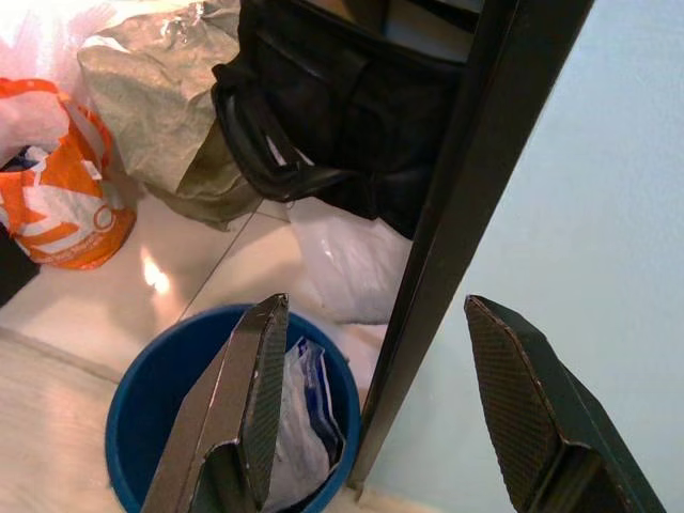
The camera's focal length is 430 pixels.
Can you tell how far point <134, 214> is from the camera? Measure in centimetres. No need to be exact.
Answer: 110
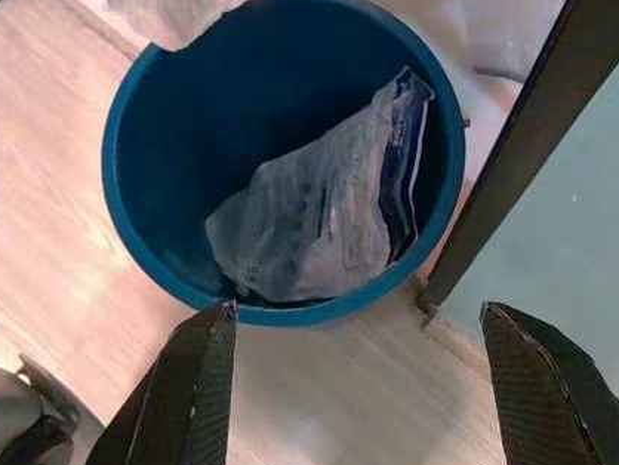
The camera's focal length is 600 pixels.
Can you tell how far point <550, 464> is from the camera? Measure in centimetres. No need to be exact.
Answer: 8
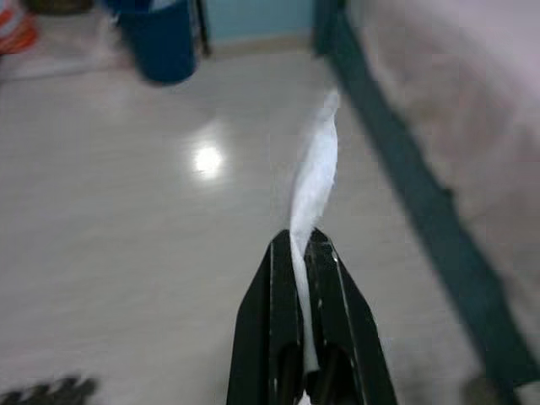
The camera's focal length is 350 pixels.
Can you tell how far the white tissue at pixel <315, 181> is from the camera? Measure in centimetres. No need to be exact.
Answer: 9
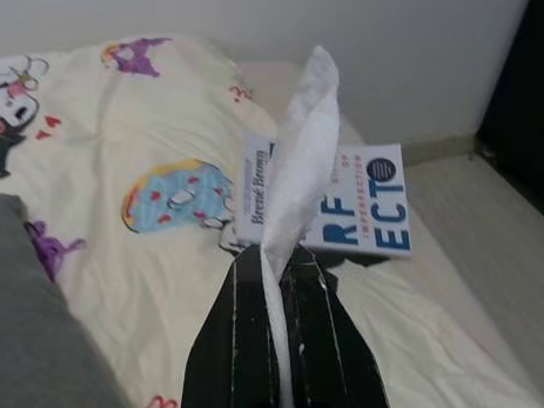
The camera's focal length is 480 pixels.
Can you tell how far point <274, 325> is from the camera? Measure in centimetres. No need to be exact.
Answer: 8
